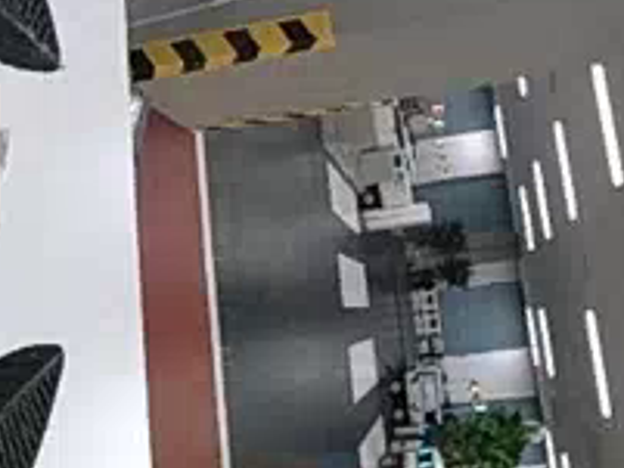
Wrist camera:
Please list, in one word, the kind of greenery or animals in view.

Plants

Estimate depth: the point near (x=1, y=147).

1.4 feet

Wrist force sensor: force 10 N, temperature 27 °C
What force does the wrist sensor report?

The wrist sensor reports a force of 10 N.

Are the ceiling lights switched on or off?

Switched on

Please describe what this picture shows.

The picture shows a sideways view of an indoor space, with a plain white surface and dark ridged gripper fingers on the left, a grey floor with a red strip, and a black and yellow striped marking.

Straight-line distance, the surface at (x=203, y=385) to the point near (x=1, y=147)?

8.4 feet

